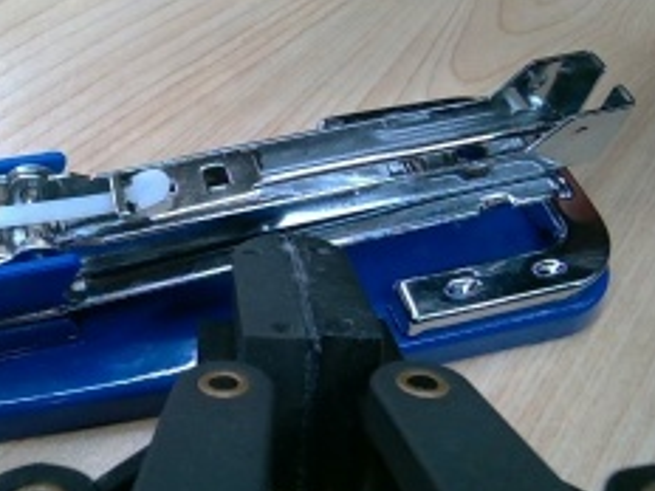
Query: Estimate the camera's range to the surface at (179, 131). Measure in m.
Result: 0.155 meters.
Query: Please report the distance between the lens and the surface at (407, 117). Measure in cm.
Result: 12.0 centimeters.
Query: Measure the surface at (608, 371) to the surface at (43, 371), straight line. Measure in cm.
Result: 10.8 centimeters.
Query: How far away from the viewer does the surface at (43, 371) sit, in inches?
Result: 3.9 inches.
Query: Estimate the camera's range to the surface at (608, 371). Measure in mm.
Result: 129 millimeters.
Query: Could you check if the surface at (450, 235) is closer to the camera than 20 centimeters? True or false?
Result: True.
